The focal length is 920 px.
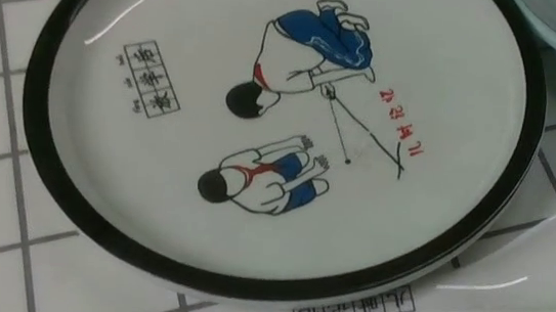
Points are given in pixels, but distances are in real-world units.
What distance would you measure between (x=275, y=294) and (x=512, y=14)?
0.154 m

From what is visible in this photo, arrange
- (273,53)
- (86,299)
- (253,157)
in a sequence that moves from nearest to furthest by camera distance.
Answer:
(86,299) < (253,157) < (273,53)

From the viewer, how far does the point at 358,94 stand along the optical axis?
0.365 meters

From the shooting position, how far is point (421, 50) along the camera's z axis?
0.375m

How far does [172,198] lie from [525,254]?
0.418ft

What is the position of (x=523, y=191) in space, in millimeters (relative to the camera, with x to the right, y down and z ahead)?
(92, 13, 340)

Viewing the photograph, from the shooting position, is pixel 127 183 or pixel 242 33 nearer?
pixel 127 183

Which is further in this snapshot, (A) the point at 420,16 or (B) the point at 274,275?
(A) the point at 420,16

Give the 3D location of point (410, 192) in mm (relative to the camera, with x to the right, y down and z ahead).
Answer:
(48, 13, 335)

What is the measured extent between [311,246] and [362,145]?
0.162ft

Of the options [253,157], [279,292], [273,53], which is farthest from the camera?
[273,53]

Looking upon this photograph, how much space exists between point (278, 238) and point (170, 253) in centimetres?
3.7

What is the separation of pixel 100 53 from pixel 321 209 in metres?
0.112

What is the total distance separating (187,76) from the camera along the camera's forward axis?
374mm

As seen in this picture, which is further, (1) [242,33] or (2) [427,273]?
(1) [242,33]

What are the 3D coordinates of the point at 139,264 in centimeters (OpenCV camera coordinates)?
(-4.4, 3.5, 30.8)

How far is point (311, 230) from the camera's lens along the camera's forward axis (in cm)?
32.8

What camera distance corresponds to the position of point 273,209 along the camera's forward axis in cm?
33.5

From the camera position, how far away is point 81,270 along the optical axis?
332 millimetres

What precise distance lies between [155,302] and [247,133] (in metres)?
0.074

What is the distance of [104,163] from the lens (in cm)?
34.9

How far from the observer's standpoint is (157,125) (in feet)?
1.183

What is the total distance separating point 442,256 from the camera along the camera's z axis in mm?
302
